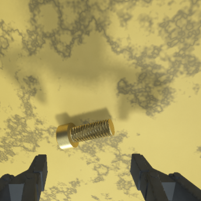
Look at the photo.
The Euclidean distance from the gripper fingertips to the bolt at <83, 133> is 3.4 centimeters.
